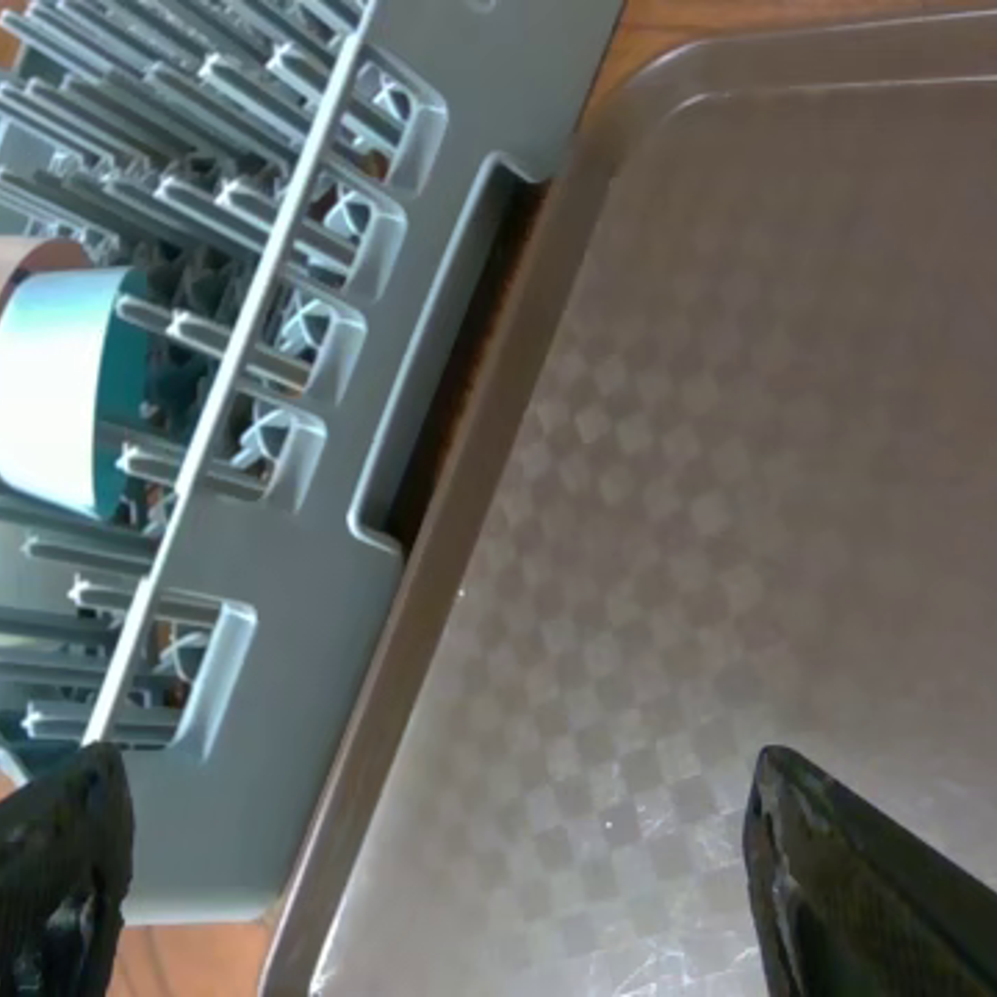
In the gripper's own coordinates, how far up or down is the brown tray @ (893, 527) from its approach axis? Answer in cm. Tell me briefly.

Move 3.5 centimetres down.

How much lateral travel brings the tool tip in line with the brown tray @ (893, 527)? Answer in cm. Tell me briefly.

From here, 12.2 centimetres to the right.

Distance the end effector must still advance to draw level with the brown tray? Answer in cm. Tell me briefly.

14.1 centimetres ahead.

